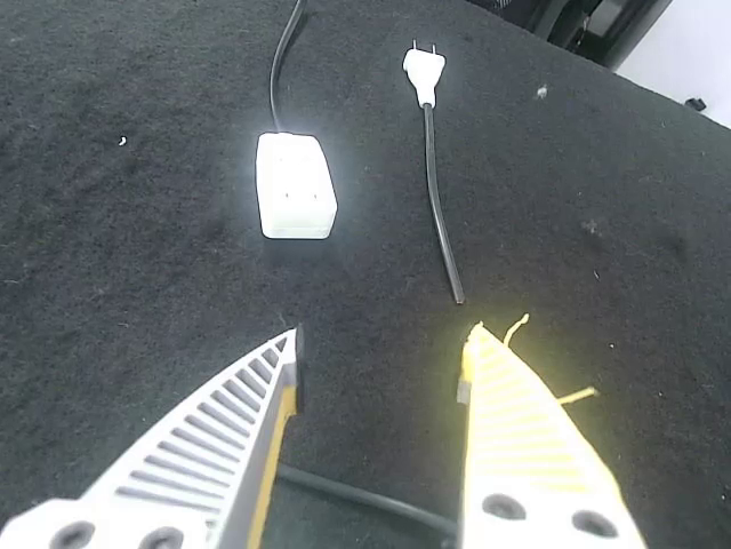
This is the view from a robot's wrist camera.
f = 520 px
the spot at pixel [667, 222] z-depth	308 millimeters
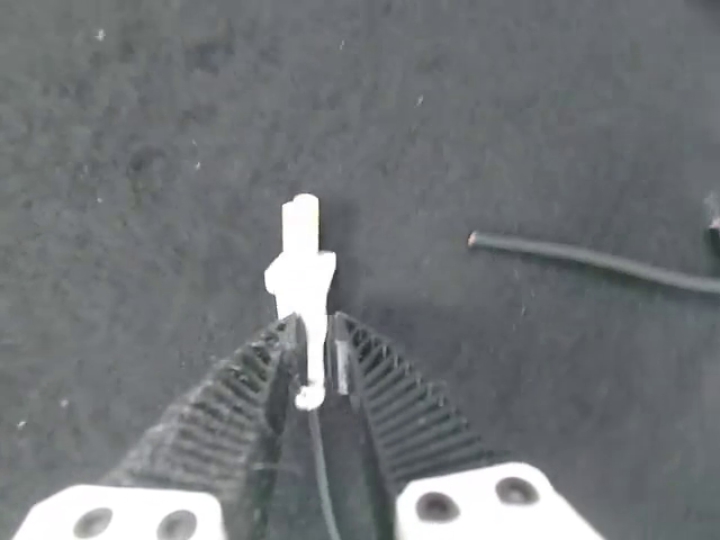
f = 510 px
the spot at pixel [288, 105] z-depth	128 millimeters
